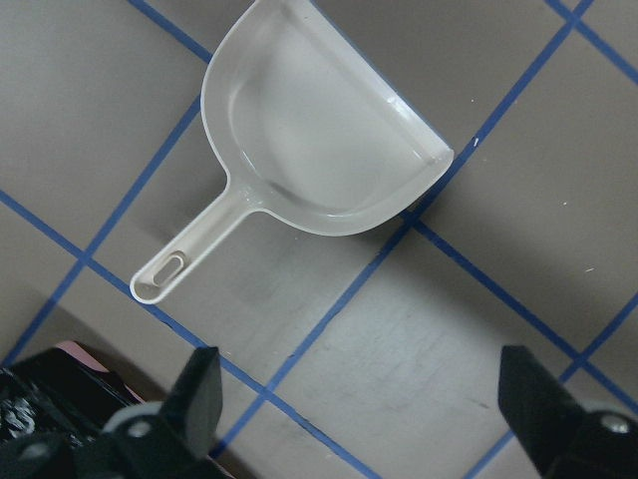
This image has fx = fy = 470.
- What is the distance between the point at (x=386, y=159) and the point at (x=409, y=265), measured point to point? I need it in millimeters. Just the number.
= 110
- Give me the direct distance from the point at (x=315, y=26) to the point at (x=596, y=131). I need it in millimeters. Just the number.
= 292
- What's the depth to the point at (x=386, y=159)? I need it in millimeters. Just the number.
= 456
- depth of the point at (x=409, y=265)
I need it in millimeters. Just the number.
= 475
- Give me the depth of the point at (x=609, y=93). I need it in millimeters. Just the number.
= 452
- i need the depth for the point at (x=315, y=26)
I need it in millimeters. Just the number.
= 438
